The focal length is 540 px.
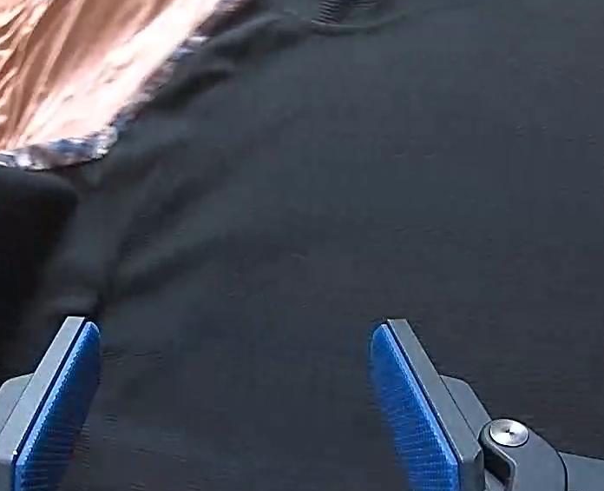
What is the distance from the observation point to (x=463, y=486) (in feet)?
0.25

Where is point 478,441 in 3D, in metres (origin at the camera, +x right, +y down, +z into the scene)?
(0.030, 0.033, 0.083)

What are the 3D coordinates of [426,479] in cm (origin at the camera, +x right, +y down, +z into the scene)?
(2.3, 4.1, 8.7)

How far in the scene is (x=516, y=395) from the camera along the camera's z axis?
185mm

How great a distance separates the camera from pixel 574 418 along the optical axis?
168mm

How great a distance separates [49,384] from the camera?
89 millimetres

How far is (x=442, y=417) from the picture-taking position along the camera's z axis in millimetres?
88

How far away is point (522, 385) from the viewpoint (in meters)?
0.18

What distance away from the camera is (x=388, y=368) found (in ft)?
0.36

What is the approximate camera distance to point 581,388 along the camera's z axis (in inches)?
6.74

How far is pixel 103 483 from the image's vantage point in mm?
291

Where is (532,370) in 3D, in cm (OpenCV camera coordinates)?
(8.6, 4.8, 18.5)
